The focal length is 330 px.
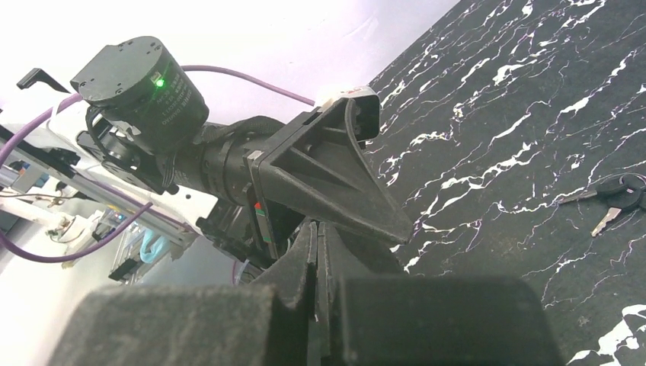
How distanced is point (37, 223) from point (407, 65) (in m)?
1.467

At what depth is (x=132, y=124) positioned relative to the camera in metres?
0.196

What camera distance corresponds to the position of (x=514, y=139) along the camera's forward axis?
0.396 meters

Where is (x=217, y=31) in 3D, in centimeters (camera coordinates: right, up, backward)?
(-20.1, 29.3, -62.2)

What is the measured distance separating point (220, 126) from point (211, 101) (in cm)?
48.5

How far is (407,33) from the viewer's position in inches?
28.49

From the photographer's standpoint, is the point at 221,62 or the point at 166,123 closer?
the point at 166,123

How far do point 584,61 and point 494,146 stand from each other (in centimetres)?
14.7

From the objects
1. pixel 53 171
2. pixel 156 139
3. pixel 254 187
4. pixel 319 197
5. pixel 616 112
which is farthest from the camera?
pixel 53 171

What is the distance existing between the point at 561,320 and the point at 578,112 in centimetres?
23.2

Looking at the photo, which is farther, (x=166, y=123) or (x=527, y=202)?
(x=527, y=202)

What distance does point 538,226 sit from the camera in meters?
0.322

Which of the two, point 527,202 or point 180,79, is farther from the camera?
point 527,202

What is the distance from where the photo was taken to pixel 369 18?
685mm

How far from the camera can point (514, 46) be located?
0.486 m

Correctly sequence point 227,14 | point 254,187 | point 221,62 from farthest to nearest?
point 221,62 > point 227,14 > point 254,187

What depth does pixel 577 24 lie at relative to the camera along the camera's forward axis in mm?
437

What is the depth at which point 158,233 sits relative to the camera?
2.522 ft

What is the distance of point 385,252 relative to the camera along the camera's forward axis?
0.632ft

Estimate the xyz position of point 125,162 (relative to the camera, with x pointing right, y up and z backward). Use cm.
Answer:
(-16.0, 2.0, -26.4)

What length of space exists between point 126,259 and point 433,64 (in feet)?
3.026

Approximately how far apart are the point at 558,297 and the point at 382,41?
1.986 ft

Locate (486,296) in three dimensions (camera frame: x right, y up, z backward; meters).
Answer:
(0.018, -0.012, -0.036)
